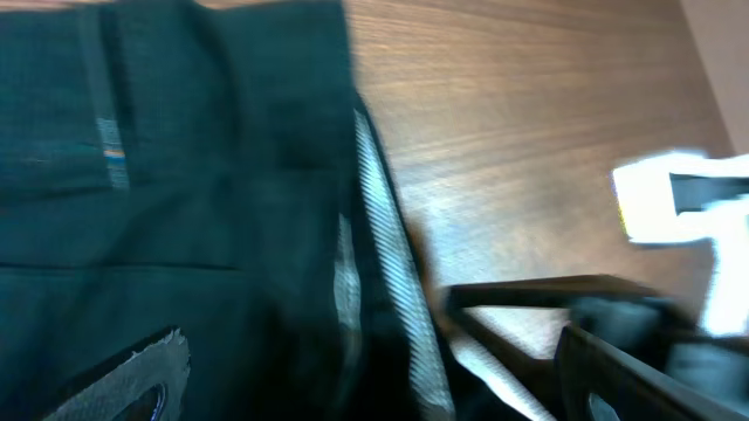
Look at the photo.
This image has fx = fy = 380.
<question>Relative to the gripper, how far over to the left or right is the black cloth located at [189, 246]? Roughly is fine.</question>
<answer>8 cm left</answer>
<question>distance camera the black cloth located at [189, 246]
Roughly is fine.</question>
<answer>17 cm</answer>
